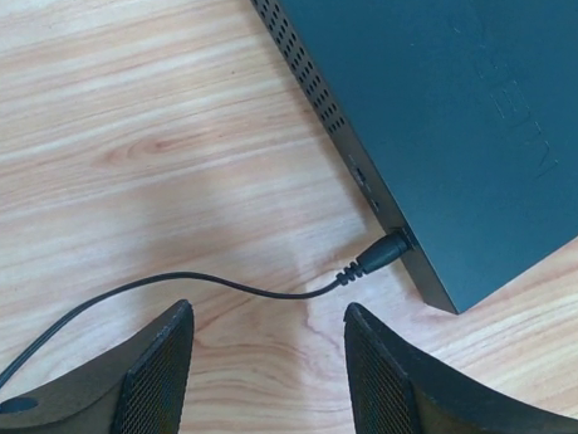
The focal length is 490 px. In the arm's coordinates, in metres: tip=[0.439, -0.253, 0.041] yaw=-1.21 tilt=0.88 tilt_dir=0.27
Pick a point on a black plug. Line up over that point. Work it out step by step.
Black plug: at (382, 252)
Spot straight below the gripper: (259, 312)
Offset right in the picture ≈ 0.039 m
Offset up in the picture ≈ 0.022 m
Picture right, in the arm's axes = (cos(yaw), sin(yaw)) = (cos(-1.21), sin(-1.21)) = (0.353, -0.936)
Picture up, in the arm's axes = (-sin(yaw), cos(yaw)) = (0.936, 0.353)
Move = offset right × picture right + offset up × picture up = 0.039 × (0.353, -0.936) + 0.022 × (0.936, 0.353) = (0.034, -0.029) m
Goal = tip + move = (0.439, -0.253) + (0.034, -0.029) = (0.473, -0.282) m
Length of the move = √(0.034² + (-0.029)²) = 0.045 m
Lined up before the move (within 0.02 m)? 0.045 ≥ 0.02, so no
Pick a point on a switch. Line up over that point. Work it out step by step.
Switch: at (465, 88)
Spot straight below the gripper: (259, 312)
Offset right in the picture ≈ 0.062 m
Offset up in the picture ≈ 0.074 m
Picture right, in the arm's axes = (cos(yaw), sin(yaw)) = (cos(-1.21), sin(-1.21)) = (0.353, -0.936)
Picture up, in the arm's axes = (-sin(yaw), cos(yaw)) = (0.936, 0.353)
Move = offset right × picture right + offset up × picture up = 0.062 × (0.353, -0.936) + 0.074 × (0.936, 0.353) = (0.091, -0.032) m
Goal = tip + move = (0.439, -0.253) + (0.091, -0.032) = (0.530, -0.285) m
Length of the move = √(0.091² + (-0.032)²) = 0.096 m
Lined up before the move (within 0.02 m)? 0.096 ≥ 0.02, so no
